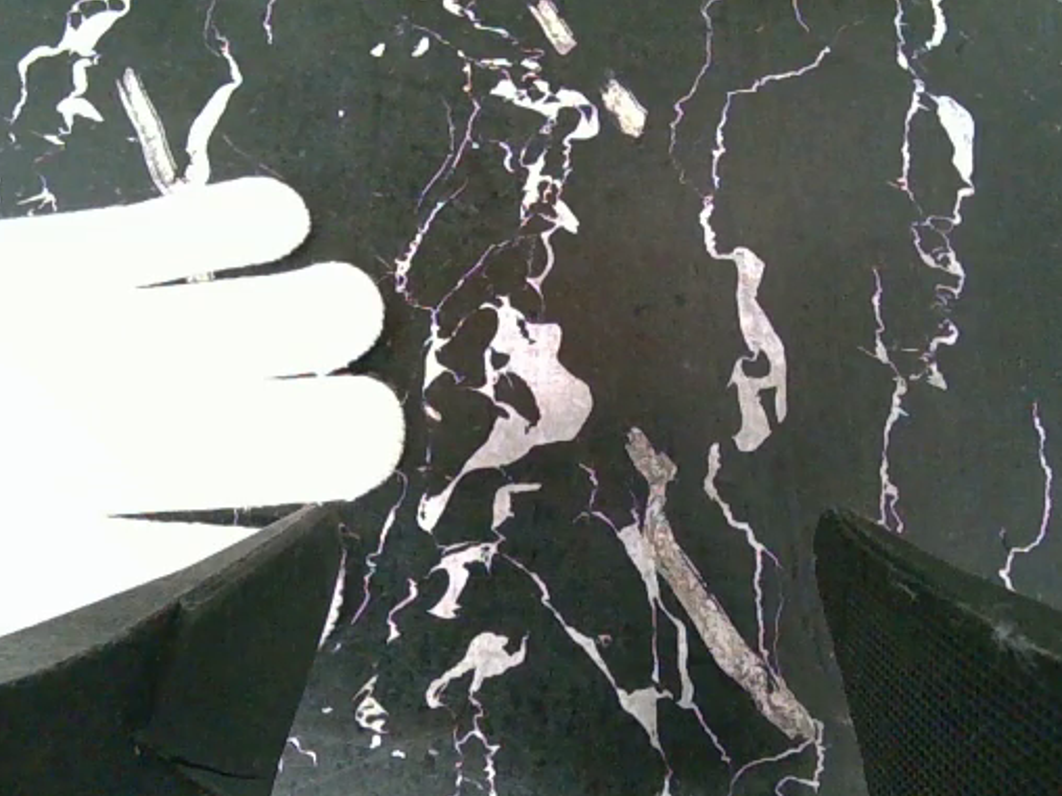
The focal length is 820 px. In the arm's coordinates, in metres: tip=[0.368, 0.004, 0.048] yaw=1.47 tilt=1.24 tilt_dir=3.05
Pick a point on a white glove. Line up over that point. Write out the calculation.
White glove: at (90, 393)
Going straight down, the gripper lands at: (581, 562)
Error right in the picture ≈ -0.113 m
Error up in the picture ≈ 0.037 m
Picture right, in the arm's axes = (cos(yaw), sin(yaw)) = (cos(1.47), sin(1.47)) = (0.101, 0.995)
Picture up, in the arm's axes = (-sin(yaw), cos(yaw)) = (-0.995, 0.101)
Move = error right * picture right + error up * picture up = -0.113 * (0.101, 0.995) + 0.037 * (-0.995, 0.101) = (-0.048, -0.109) m
New position = tip + move = (0.368, 0.004) + (-0.048, -0.109) = (0.320, -0.105) m
Length of the move = sqrt((-0.048)^2 + (-0.109)^2) = 0.119 m
Lined up already (within 0.02 m)? 0.119 >= 0.02, so no
